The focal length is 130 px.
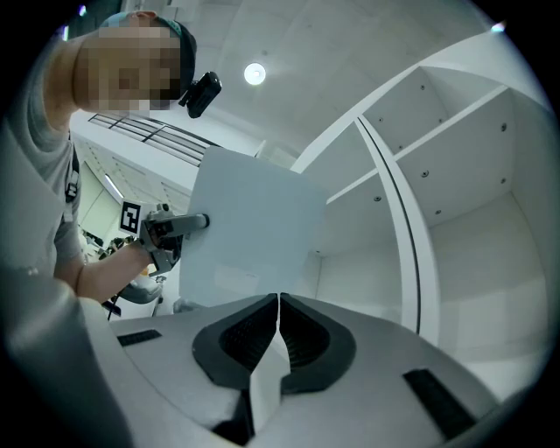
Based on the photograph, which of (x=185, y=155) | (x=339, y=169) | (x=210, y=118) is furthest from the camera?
(x=210, y=118)

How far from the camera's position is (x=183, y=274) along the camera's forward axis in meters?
0.223

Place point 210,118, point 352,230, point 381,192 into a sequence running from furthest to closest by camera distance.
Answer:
point 210,118
point 352,230
point 381,192

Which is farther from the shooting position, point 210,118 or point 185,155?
point 210,118

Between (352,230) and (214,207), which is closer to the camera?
(214,207)

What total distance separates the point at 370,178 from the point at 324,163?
363 millimetres

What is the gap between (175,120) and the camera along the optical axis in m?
2.209

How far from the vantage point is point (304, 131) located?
128.67 inches

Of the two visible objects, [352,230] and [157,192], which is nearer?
[352,230]

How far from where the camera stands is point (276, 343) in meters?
0.356

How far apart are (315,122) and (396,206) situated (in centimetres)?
429.9

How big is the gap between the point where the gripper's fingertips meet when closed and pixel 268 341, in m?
0.046

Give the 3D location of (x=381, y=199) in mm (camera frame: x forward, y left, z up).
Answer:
(231, -211, 53)

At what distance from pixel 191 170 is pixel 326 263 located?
247.8 centimetres

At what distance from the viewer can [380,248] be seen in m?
0.351

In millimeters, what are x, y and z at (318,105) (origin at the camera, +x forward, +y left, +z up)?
(2761, -1056, 3248)

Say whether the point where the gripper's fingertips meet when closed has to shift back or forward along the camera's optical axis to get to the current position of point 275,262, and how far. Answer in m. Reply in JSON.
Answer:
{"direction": "forward", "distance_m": 0.134}

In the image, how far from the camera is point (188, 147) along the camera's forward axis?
7.083 feet

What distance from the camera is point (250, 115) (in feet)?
9.296

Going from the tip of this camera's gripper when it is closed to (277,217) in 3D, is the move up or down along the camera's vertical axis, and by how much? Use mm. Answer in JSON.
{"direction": "up", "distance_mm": 67}

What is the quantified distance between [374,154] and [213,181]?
0.311 meters

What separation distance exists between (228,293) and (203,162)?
0.833ft

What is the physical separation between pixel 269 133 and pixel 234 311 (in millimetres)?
4108

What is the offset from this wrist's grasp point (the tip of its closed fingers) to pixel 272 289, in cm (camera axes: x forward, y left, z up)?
(13.9, 0.7, -7.3)

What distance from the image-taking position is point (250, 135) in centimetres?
320.9

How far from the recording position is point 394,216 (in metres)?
0.138

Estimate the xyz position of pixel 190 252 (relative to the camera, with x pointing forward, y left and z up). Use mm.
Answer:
(219, 169, -51)
